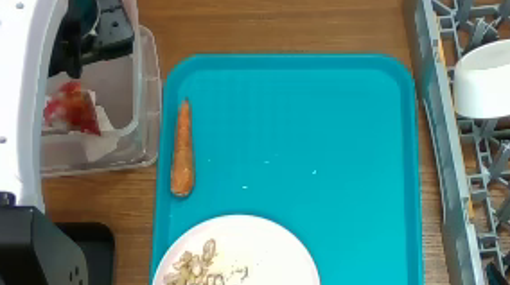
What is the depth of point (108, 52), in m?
0.738
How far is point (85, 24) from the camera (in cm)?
68.2
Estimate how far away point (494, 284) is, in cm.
72.7
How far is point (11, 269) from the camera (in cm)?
48.4
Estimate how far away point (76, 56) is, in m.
0.722
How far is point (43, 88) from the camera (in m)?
0.545
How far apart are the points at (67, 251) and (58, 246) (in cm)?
1.8
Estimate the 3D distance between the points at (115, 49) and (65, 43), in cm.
5.5
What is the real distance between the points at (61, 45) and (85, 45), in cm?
2.1
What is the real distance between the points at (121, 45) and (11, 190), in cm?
29.6
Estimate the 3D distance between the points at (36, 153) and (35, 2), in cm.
9.7
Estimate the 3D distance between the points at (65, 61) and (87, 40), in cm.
3.0
